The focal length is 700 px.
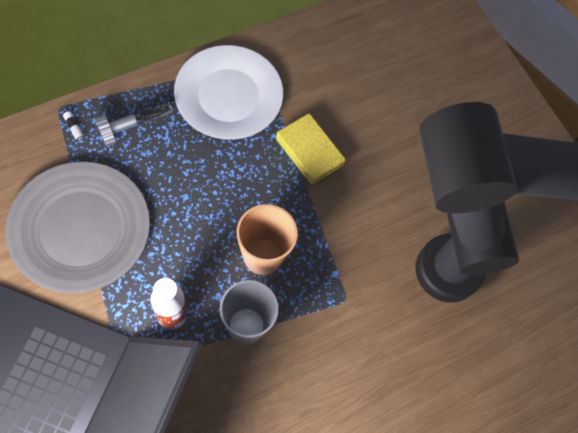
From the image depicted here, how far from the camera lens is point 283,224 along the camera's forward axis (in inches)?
40.56

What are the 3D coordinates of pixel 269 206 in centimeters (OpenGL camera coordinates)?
(-2.7, 1.4, -100.5)

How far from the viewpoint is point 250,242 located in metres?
1.09

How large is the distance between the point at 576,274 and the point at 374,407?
1.305 ft

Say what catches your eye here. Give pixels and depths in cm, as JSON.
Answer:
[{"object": "plate", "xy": [77, 227], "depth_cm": 107.7}, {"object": "bolt", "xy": [129, 121], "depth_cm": 111.8}, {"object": "bottle", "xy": [169, 304], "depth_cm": 92.8}, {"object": "cup", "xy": [248, 311], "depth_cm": 105.3}]

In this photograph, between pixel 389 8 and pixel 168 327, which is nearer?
pixel 168 327

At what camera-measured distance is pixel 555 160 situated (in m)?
0.71

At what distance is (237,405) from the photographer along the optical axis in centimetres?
100.6

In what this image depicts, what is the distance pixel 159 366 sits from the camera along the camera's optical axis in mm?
892

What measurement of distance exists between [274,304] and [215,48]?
486 mm

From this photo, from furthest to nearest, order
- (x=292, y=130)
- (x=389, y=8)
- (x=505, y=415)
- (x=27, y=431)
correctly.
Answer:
(x=389, y=8)
(x=292, y=130)
(x=505, y=415)
(x=27, y=431)

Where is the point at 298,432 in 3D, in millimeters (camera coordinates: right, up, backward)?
(14, -307, -1000)

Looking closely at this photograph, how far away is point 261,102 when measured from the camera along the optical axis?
118.2cm

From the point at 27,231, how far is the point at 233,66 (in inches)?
17.04

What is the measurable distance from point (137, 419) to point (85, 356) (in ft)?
0.59

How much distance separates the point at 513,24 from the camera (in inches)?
68.25

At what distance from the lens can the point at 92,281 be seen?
1037 millimetres

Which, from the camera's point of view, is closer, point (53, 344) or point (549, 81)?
point (53, 344)
